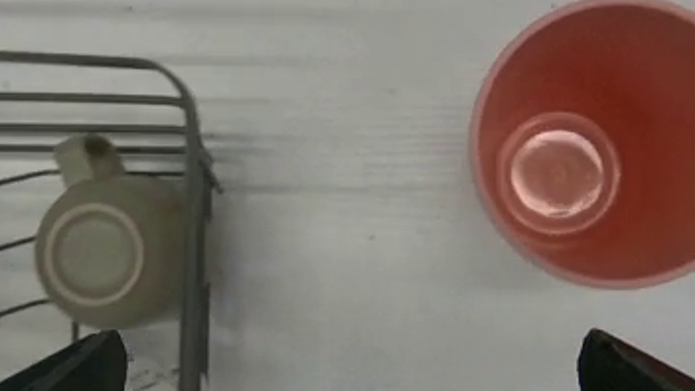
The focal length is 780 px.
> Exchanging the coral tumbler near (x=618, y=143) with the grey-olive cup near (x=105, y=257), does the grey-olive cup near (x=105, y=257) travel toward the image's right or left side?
right
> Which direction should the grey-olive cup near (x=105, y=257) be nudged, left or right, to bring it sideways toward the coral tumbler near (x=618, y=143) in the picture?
right
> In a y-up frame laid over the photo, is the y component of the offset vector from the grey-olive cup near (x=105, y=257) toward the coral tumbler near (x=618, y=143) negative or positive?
positive
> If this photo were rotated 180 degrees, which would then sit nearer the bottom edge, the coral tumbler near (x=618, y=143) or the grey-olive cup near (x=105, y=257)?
the coral tumbler
